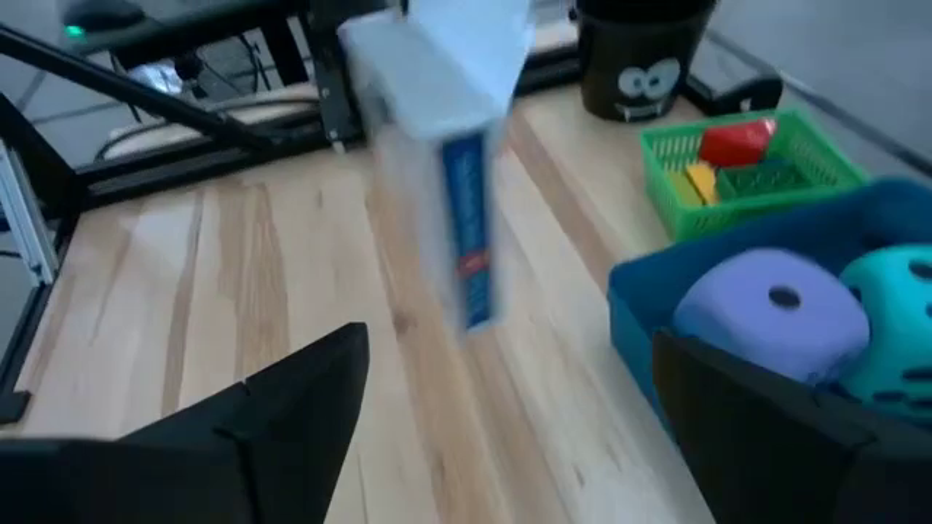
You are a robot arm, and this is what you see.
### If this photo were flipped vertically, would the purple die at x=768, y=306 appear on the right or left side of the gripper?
right

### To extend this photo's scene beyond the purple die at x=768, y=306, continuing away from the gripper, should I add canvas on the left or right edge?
right

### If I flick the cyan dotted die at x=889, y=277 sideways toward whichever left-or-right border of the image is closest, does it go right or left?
right

